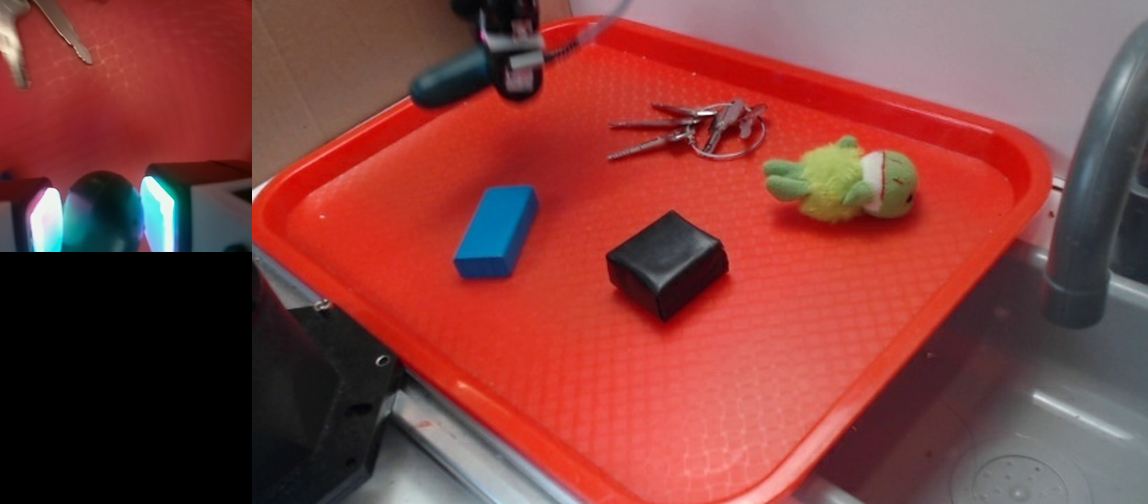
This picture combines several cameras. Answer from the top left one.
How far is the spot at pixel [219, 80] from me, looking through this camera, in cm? approximately 12.4 centimeters
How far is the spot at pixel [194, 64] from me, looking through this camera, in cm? approximately 11.9 centimeters
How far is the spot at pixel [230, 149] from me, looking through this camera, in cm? approximately 13.6 centimeters
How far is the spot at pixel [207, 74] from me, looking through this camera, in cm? approximately 12.2 centimeters
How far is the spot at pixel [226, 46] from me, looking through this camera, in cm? approximately 12.1 centimeters
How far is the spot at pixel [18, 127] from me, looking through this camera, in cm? approximately 10.2 centimeters
